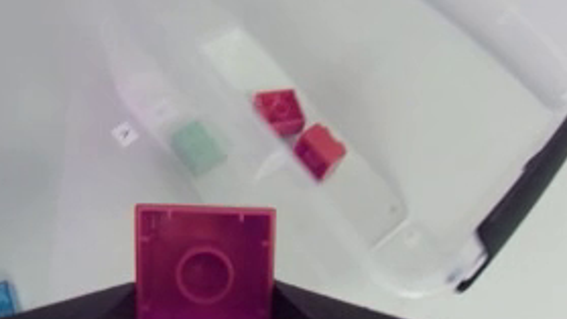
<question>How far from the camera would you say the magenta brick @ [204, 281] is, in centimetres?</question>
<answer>About 9.9 cm from the camera.</answer>
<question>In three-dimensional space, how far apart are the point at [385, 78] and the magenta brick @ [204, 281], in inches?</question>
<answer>My estimate is 14.3 in.</answer>
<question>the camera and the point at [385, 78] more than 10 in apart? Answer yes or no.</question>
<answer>Yes.</answer>
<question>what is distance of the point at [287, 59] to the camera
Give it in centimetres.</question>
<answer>Estimated at 41.0 cm.</answer>
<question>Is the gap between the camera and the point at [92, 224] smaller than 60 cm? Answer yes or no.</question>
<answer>Yes.</answer>
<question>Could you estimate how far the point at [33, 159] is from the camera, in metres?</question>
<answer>About 0.312 m from the camera.</answer>
